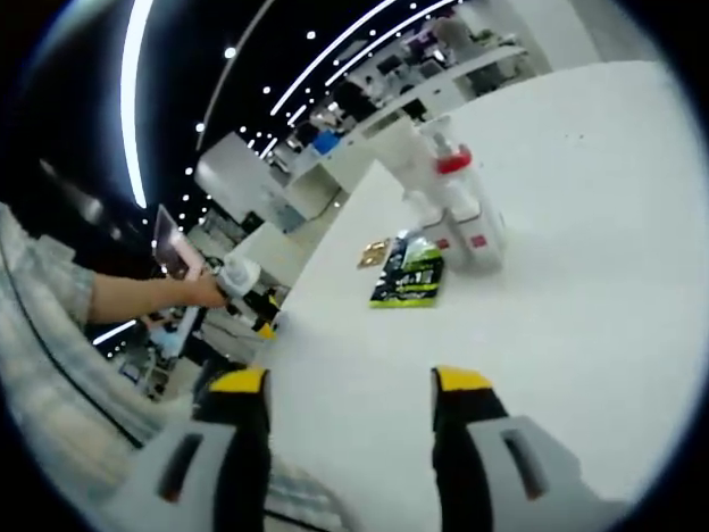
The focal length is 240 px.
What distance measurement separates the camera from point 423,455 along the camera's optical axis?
0.158 m

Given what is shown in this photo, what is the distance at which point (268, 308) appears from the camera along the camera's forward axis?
0.518 metres

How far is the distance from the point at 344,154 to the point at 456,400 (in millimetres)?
2836

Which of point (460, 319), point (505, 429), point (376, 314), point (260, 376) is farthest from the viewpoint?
point (376, 314)

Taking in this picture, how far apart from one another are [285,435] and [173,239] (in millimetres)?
585

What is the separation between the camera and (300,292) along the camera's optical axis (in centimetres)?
56.5

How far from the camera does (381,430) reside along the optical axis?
0.670ft

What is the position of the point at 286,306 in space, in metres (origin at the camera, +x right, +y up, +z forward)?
(-0.167, -0.100, 0.567)

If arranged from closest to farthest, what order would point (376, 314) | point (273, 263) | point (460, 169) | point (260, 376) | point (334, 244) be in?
point (260, 376) < point (460, 169) < point (376, 314) < point (334, 244) < point (273, 263)

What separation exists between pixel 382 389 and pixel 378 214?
1.325ft

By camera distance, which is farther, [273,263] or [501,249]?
[273,263]

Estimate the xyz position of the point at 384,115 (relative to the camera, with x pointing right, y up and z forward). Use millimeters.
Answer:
(346, 1705, 2296)

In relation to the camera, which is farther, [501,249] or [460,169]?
[501,249]

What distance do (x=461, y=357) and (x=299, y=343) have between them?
0.302 m

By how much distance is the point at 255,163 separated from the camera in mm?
4240

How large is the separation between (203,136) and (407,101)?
12.320ft

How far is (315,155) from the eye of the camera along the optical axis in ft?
9.875

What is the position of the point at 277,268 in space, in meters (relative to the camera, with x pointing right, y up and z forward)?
(-0.683, -0.025, 2.051)

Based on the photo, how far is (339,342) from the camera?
0.347 m

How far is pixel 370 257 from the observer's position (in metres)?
0.447

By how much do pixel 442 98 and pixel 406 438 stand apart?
2.304 m

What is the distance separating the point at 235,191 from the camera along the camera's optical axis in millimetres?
4012

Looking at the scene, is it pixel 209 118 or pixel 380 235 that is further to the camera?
pixel 209 118
